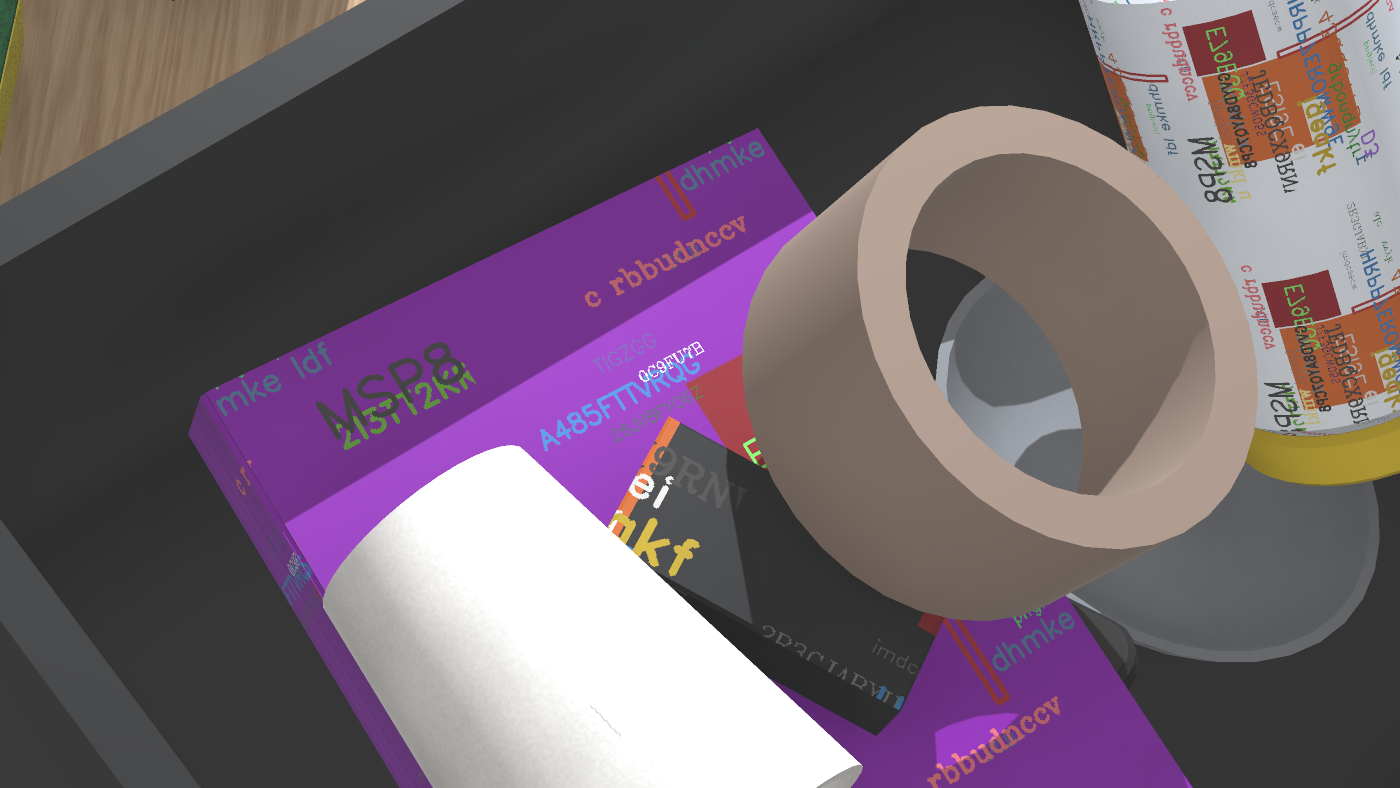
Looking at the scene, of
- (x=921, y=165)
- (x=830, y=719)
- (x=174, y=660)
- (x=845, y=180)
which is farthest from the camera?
(x=845, y=180)

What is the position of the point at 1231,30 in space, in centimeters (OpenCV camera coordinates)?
(11.8, -8.1, 56.8)

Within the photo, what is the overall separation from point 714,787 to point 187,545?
219mm

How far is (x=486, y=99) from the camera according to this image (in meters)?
0.578

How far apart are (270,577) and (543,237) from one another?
0.125m

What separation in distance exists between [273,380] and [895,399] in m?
0.138

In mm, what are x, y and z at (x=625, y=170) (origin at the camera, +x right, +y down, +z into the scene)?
(-20, -61, 699)

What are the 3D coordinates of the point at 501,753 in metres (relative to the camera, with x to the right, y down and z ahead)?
(-0.037, 0.067, 0.472)

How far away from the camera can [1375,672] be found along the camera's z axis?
0.698m

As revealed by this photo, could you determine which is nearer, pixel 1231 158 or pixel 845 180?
pixel 1231 158

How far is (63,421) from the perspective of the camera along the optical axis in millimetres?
565

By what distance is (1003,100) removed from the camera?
0.745 metres

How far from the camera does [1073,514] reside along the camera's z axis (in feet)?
1.648

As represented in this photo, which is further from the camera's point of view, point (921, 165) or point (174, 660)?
point (174, 660)

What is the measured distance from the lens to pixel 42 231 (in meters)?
0.479

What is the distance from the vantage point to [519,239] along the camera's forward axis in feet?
2.248

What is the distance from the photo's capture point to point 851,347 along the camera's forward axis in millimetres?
500

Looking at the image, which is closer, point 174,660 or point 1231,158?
point 1231,158

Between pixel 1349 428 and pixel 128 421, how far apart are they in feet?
0.956

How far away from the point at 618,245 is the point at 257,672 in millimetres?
144

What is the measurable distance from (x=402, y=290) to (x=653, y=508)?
144mm

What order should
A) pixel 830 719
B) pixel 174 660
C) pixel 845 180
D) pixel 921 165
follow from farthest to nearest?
1. pixel 845 180
2. pixel 174 660
3. pixel 830 719
4. pixel 921 165

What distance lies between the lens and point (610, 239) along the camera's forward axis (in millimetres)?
579
